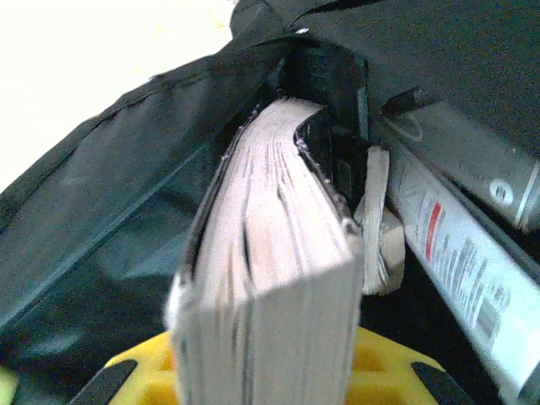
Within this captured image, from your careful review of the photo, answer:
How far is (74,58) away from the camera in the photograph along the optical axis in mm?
593

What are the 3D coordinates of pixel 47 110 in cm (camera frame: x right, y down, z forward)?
(-40.1, -15.8, 58.0)

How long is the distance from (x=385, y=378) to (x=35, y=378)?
160 millimetres

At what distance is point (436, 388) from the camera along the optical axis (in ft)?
0.18

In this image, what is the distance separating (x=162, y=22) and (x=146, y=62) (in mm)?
87

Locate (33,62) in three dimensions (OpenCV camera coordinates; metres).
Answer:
(-0.419, -0.239, 0.570)

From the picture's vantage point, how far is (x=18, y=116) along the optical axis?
0.56 metres

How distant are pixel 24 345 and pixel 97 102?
572 millimetres

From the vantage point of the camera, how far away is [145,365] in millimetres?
62

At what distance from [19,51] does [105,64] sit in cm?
13.1

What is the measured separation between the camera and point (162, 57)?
2.122ft

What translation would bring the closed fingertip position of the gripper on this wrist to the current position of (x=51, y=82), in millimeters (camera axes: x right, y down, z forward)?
(-395, -244, 488)

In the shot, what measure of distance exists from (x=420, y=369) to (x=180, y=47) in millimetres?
718

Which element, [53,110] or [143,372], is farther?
[53,110]

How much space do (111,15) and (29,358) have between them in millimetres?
655

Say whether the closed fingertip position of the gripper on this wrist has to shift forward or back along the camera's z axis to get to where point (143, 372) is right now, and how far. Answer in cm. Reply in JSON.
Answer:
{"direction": "back", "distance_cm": 3.4}

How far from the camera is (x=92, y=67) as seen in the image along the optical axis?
0.60 meters

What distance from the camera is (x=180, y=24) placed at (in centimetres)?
65.6

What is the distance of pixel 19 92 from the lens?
22.22 inches

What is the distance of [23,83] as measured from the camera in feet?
1.86

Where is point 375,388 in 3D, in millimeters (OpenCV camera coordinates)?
(18, 34, 58)

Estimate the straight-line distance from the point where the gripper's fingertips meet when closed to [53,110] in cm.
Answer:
65.8

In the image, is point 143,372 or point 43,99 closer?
point 143,372
